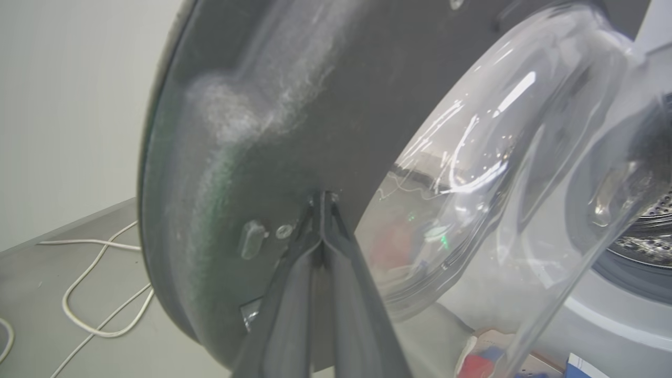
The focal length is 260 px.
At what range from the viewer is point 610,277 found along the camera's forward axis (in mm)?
403

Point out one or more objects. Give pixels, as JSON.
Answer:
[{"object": "white cable", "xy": [66, 301]}]

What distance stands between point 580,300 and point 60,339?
3.307 ft

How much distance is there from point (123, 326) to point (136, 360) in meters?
0.088

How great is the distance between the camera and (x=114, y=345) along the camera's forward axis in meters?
0.503

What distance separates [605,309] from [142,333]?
89.9cm

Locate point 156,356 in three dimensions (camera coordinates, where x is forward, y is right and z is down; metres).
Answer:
(0.502, -0.360, 0.356)

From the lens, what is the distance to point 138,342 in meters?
0.516

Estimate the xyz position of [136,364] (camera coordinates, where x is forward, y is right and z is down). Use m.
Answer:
(0.484, -0.391, 0.363)

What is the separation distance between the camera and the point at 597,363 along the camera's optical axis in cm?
44.2

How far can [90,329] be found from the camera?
0.505 m

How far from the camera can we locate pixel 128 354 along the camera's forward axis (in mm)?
497

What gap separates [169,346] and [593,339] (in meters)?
0.822

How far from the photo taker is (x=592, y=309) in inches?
16.97

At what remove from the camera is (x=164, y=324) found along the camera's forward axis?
21.67 inches
